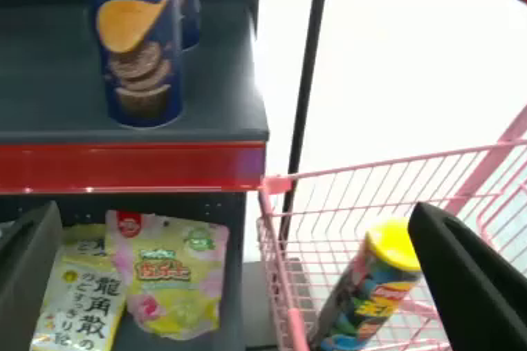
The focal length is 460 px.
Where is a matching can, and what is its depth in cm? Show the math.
Position in the image: (370, 295)
Edges: (341, 277), (397, 309)
Span in the image = √((397 − 341)² + (309 − 277)²) = 64 px
Physical span ≈ 6.5 cm
Depth = focal length × physical span ÷ span in the image = 460 × 6.5 ÷ 64 = 46.7 cm
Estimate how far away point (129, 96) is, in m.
0.35
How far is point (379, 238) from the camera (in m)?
0.44
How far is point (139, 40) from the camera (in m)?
0.32
